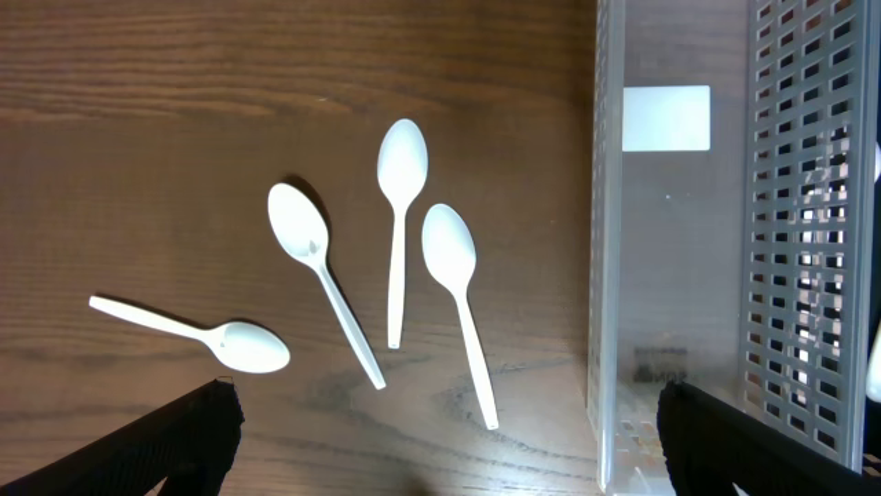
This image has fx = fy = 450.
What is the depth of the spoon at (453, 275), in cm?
33.1
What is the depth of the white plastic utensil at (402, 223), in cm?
33.1
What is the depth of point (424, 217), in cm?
33.0
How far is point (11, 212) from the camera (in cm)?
36.2
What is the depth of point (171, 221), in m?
0.349
